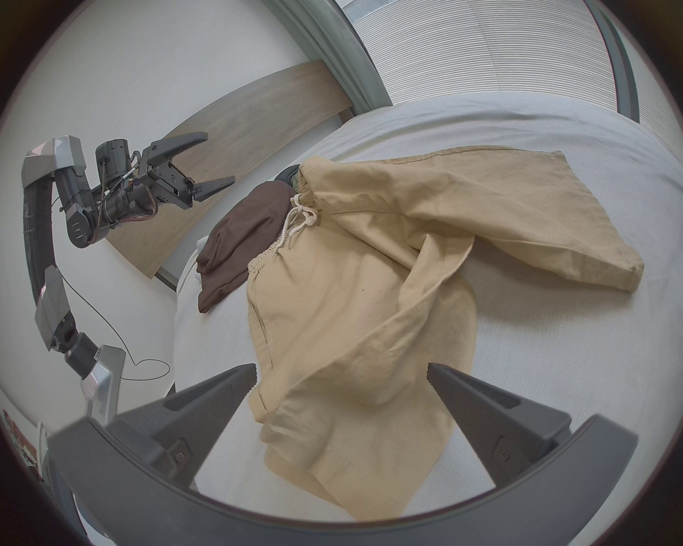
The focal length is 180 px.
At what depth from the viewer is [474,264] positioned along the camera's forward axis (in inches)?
5.23

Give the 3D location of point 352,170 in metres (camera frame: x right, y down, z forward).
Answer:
(0.011, -0.104, 0.173)

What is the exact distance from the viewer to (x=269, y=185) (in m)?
0.432

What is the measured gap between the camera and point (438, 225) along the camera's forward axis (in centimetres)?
12.6

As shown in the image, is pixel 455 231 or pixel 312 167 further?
pixel 312 167

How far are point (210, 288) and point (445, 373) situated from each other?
0.382 metres

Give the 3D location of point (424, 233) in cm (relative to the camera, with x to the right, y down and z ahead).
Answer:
(6.5, -3.1, 13.5)

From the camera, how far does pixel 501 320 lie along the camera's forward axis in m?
0.100

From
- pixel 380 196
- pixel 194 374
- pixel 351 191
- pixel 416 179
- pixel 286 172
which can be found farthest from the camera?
pixel 286 172

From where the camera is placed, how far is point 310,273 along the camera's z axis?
9.03 inches

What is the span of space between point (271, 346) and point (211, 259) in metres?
0.293

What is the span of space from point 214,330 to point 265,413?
0.224 meters

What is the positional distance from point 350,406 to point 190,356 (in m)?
0.325

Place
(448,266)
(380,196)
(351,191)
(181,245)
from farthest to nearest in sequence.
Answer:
(181,245) > (351,191) > (380,196) > (448,266)

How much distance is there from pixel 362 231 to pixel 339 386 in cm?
13.6

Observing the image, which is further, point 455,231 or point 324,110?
point 324,110

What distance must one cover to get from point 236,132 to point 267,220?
0.707 m

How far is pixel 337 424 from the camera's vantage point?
9.7cm

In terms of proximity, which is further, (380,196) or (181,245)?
(181,245)

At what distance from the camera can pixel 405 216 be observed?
15.1 centimetres

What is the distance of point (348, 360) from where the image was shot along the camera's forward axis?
80mm

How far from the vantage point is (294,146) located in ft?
2.892

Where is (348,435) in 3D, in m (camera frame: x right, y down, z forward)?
(0.004, 0.105, 0.096)
